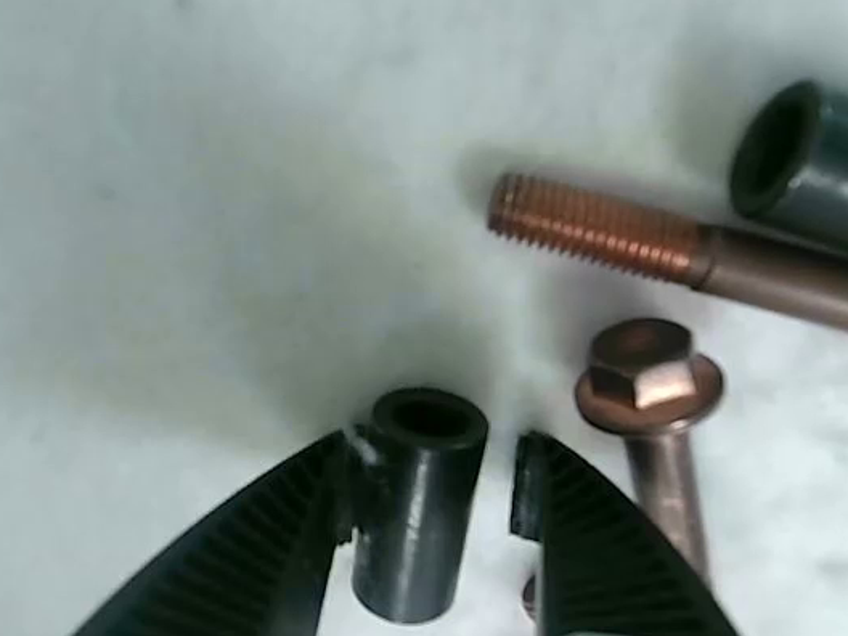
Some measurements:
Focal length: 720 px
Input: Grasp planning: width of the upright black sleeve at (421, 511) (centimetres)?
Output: The upright black sleeve at (421, 511): about 1.8 cm.
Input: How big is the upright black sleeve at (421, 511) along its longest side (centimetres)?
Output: 3.9 cm end to end.
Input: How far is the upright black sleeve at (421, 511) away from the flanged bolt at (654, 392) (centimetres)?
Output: Straight line: 3.9 cm.
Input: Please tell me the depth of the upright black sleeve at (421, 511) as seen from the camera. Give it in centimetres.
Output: Its depth is about 11.1 cm.
